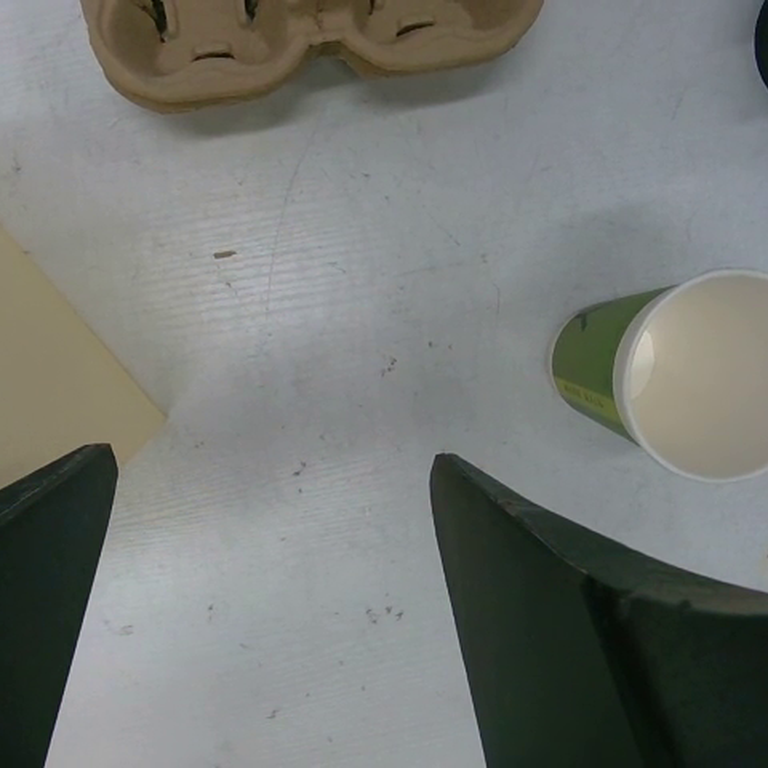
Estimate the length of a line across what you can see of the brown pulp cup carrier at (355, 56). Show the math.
Actual span ≈ 18.4 cm
Edges: (96, 56), (498, 56)
Span in the image = 498 − 96 = 402 px
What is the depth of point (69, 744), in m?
0.388
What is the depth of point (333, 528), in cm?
37.4
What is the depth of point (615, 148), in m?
0.350
